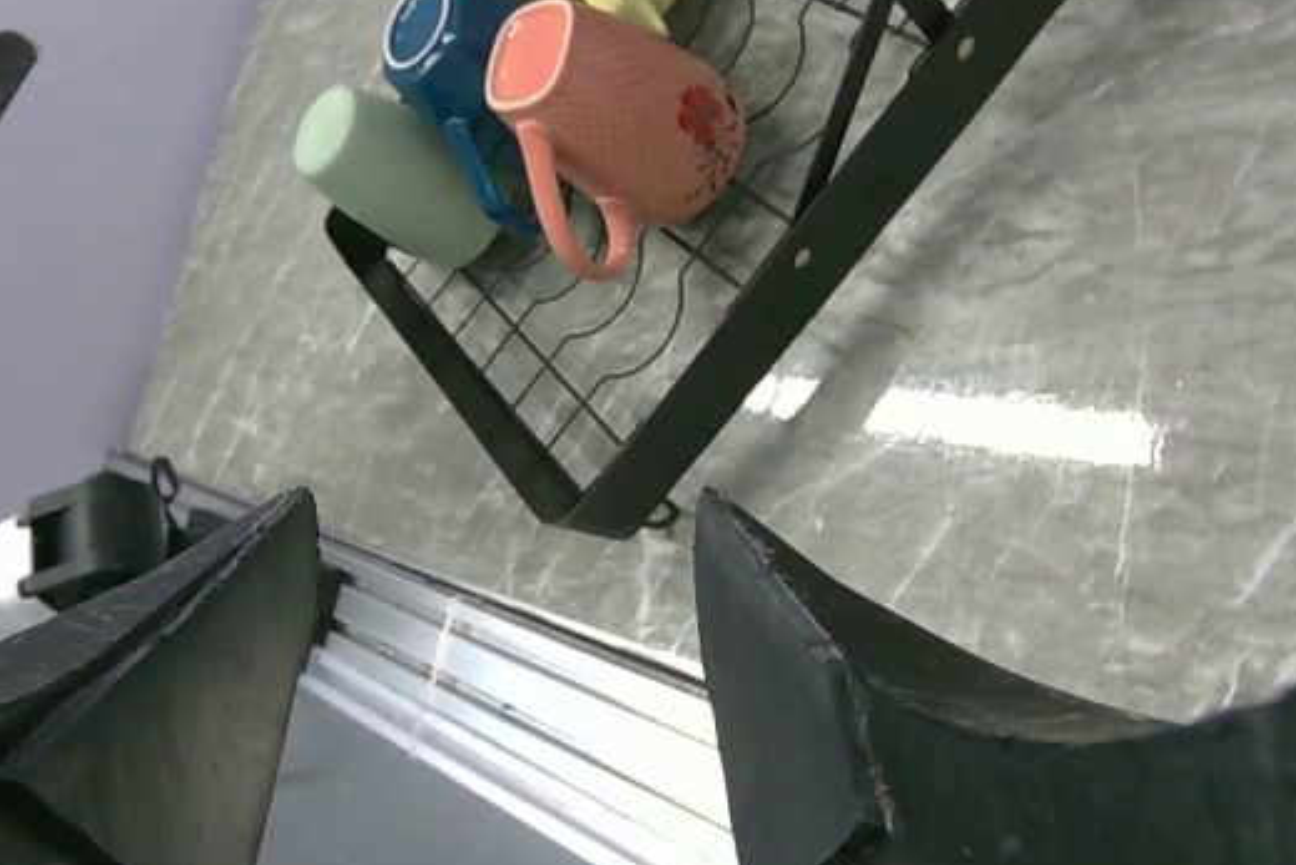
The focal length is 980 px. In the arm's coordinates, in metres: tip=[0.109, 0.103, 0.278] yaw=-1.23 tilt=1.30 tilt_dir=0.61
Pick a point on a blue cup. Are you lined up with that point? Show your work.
Blue cup: pixel (447, 18)
Spot straight below the gripper: (1064, 633)
Gap right in the picture ≈ -0.179 m
Gap up in the picture ≈ 0.274 m
Picture right, in the arm's axes = (cos(yaw), sin(yaw)) = (cos(-1.23), sin(-1.23)) = (0.334, -0.942)
Picture up, in the arm's axes = (-sin(yaw), cos(yaw)) = (0.942, 0.334)
Move = gap right × picture right + gap up × picture up = -0.179 × (0.334, -0.942) + 0.274 × (0.942, 0.334) = (0.198, 0.260) m
Goal = tip + move = (0.109, 0.103) + (0.198, 0.260) = (0.307, 0.363) m
Length of the move = √(0.198² + 0.260²) = 0.327 m
Lined up (within 0.02 m)? 0.327 ≥ 0.02, so no
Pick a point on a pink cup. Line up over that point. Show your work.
Pink cup: pixel (611, 110)
Spot straight below the gripper: (1064, 633)
Gap right in the picture ≈ -0.114 m
Gap up in the picture ≈ 0.212 m
Picture right, in the arm's axes = (cos(yaw), sin(yaw)) = (cos(-1.23), sin(-1.23)) = (0.334, -0.942)
Picture up, in the arm's axes = (-sin(yaw), cos(yaw)) = (0.942, 0.334)
Move = gap right × picture right + gap up × picture up = -0.114 × (0.334, -0.942) + 0.212 × (0.942, 0.334) = (0.162, 0.178) m
Goal = tip + move = (0.109, 0.103) + (0.162, 0.178) = (0.271, 0.281) m
Length of the move = √(0.162² + 0.178²) = 0.241 m
Lined up before moving (within 0.02 m)? 0.241 ≥ 0.02, so no
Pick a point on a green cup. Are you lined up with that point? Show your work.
Green cup: pixel (385, 168)
Spot straight below the gripper: (1064, 633)
Gap right in the picture ≈ -0.258 m
Gap up in the picture ≈ 0.242 m
Picture right, in the arm's axes = (cos(yaw), sin(yaw)) = (cos(-1.23), sin(-1.23)) = (0.334, -0.942)
Picture up, in the arm's axes = (-sin(yaw), cos(yaw)) = (0.942, 0.334)
Move = gap right × picture right + gap up × picture up = -0.258 × (0.334, -0.942) + 0.242 × (0.942, 0.334) = (0.142, 0.324) m
Goal = tip + move = (0.109, 0.103) + (0.142, 0.324) = (0.251, 0.427) m
Length of the move = √(0.142² + 0.324²) = 0.354 m
Lined up (within 0.02 m)? 0.354 ≥ 0.02, so no
